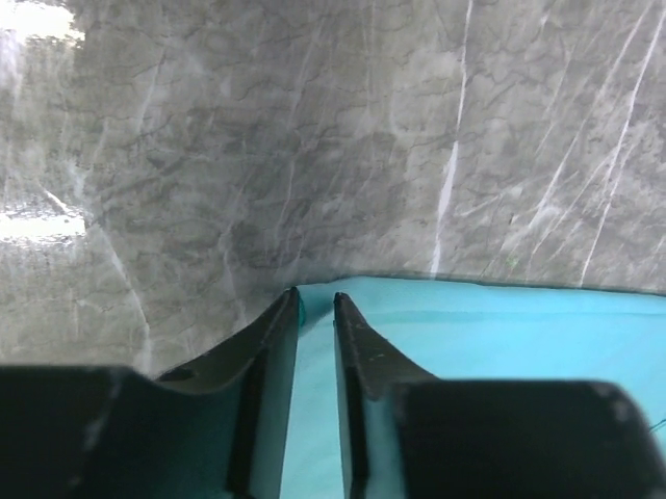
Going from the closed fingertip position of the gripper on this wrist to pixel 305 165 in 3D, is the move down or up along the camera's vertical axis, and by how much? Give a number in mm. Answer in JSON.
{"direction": "up", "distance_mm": 47}

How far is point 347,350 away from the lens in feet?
0.306

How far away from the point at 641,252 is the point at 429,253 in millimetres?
162

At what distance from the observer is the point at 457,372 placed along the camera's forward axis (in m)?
0.225

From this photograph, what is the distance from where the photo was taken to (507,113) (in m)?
0.161

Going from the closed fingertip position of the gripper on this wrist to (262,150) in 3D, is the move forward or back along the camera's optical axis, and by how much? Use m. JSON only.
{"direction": "back", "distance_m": 0.018}

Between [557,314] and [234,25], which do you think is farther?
[557,314]

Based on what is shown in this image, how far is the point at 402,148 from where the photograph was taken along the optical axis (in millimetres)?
150

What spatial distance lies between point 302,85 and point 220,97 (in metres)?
0.026

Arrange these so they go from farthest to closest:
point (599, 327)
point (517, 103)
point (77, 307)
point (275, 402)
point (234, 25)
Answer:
point (599, 327) > point (517, 103) > point (77, 307) > point (234, 25) > point (275, 402)

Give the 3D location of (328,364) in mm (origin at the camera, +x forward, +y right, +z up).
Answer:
(187, -1, -52)

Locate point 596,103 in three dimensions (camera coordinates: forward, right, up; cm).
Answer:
(17.7, 11.6, 6.5)

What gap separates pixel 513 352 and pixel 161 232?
0.672 feet

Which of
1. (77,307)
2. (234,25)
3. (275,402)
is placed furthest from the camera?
(77,307)

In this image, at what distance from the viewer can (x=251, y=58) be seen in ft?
0.386

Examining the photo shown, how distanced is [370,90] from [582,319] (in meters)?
0.206

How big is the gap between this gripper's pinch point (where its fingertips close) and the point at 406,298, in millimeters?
53

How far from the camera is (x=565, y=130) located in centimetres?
17.7

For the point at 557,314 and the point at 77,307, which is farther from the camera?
the point at 557,314

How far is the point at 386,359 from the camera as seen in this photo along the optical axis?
0.086 metres

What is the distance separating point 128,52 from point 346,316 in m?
0.092

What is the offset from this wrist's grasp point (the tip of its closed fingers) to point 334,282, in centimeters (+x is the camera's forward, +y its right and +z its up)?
(1.8, 0.7, 0.5)

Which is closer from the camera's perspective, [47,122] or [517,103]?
[47,122]

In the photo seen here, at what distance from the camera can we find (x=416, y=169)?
157 mm

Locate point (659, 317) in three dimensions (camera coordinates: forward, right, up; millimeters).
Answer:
(288, 234, -47)

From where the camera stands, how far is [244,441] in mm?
61

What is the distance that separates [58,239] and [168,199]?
3.4 cm
